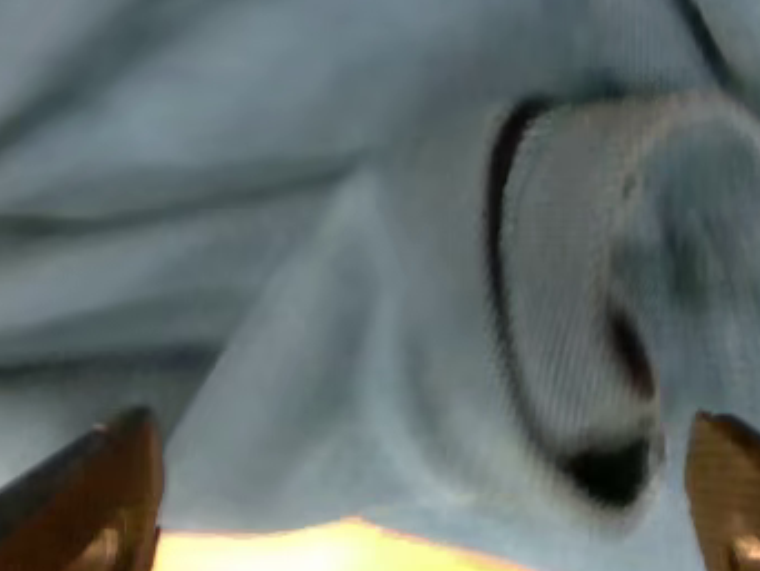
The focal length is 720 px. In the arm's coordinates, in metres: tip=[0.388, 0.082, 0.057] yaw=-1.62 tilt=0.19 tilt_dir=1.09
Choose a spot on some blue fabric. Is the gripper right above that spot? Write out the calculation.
Blue fabric: pixel (434, 127)
Spot straight below the gripper: (482, 283)
Error right in the image ≈ -0.012 m
Error up in the image ≈ 0.025 m
Image right, in the arm's axes = (cos(yaw), sin(yaw)) = (cos(-1.62), sin(-1.62)) = (-0.049, -0.999)
Image up, in the arm's axes = (-sin(yaw), cos(yaw)) = (0.999, -0.049)
Move = error right · image right + error up · image up = -0.012 · (-0.049, -0.999) + 0.025 · (0.999, -0.049) = (0.026, 0.011) m
New position = tip + move = (0.388, 0.082) + (0.026, 0.011) = (0.414, 0.093) m
Distance to move = √(0.026² + 0.011²) = 0.028 m
Lined up (within 0.02 m)? 0.028 ≥ 0.02, so no
